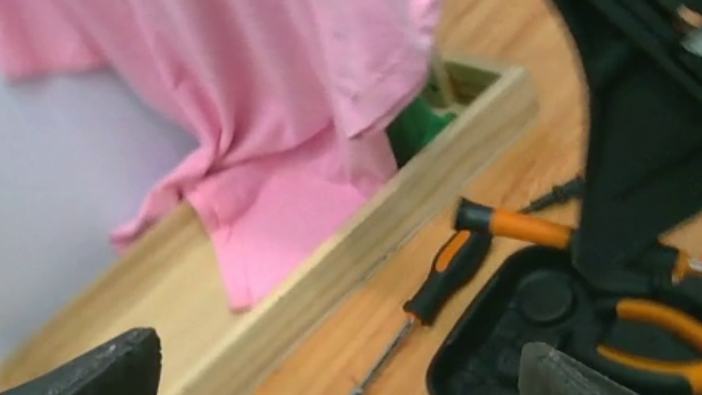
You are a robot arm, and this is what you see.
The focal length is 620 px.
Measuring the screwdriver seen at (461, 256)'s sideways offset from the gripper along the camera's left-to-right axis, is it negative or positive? Positive
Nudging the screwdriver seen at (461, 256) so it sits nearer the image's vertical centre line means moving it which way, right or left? Left
